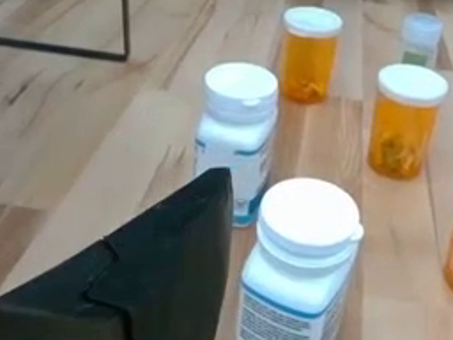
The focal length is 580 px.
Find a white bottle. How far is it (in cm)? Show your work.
Pixel: (312, 231)
Endpoints: (242, 273), (341, 298)
Size in pixels = sqrt((341 - 242)^2 + (298 - 273)^2) = 102 px
True size ≈ 4.0 cm
Distance = focal length * true size / size in pixels = 580 * 4.0 / 102 = 22.7 cm
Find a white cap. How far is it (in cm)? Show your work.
Pixel: (413, 85)
Endpoints: (379, 80), (446, 91)
Size in pixels = sqrt((446 - 379)^2 + (91 - 80)^2) = 68 px
True size ≈ 4.2 cm
Distance = focal length * true size / size in pixels = 580 * 4.2 / 68 = 35.8 cm
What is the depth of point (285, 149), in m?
0.403
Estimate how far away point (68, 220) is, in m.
0.318
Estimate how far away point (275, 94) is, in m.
0.306
